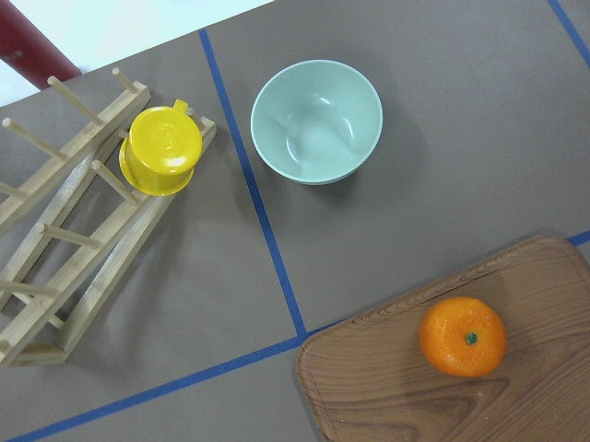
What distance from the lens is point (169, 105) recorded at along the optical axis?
1.733 ft

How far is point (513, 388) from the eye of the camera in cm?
39.8

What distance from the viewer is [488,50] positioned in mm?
492

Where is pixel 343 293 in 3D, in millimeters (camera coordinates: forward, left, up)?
(448, -50, -73)

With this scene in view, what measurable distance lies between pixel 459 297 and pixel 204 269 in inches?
10.38

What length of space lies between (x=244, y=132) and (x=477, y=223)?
279 mm

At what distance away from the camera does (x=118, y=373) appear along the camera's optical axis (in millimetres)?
457

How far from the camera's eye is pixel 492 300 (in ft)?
1.373

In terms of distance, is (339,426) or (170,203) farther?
(170,203)

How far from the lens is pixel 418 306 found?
1.394 feet

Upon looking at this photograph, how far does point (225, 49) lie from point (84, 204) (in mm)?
257

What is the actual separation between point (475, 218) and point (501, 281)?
0.069 m

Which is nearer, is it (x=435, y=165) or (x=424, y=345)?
(x=424, y=345)

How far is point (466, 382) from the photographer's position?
404 millimetres

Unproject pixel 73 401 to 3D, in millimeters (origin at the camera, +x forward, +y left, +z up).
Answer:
(456, 237, -191)

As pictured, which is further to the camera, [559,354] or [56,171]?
[56,171]

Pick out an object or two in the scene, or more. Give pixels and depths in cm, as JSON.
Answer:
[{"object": "orange", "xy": [463, 336], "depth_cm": 36.7}, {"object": "yellow cup", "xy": [161, 152], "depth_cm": 37.8}]

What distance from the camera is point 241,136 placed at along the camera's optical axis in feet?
1.659
